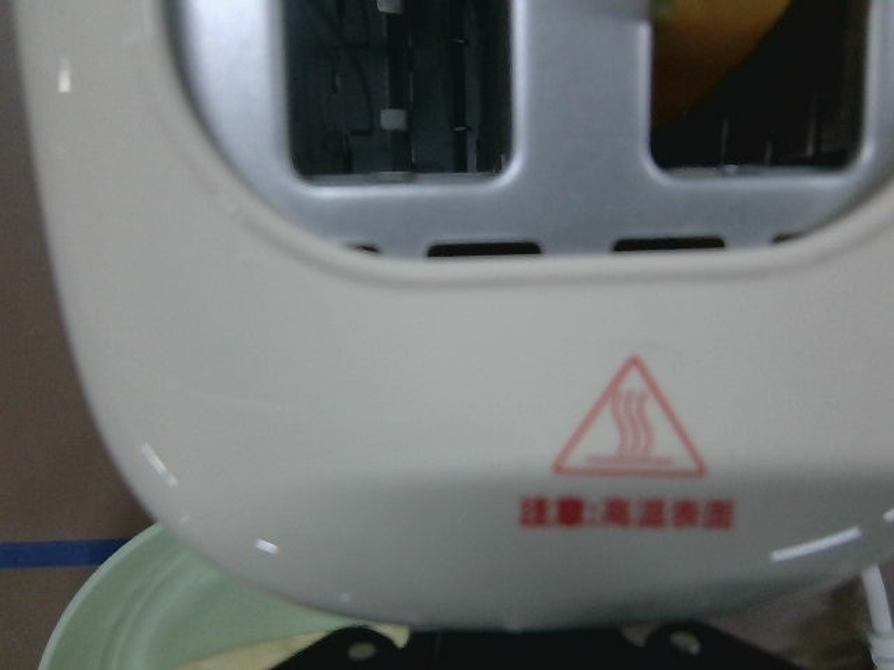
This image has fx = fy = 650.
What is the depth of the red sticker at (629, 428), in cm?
7.8
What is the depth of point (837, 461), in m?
0.077
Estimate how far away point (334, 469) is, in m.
0.075
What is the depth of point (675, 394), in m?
0.074
